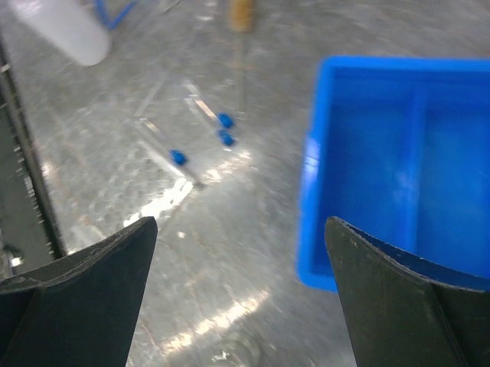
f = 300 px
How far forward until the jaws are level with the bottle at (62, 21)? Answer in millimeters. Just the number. 288
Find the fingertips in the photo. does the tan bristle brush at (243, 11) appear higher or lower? higher
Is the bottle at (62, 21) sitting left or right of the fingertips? left
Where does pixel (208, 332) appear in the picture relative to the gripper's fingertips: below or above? below
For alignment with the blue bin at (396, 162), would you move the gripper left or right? right
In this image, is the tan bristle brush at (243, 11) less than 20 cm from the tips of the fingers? no
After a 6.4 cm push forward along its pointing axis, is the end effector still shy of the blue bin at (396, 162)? yes
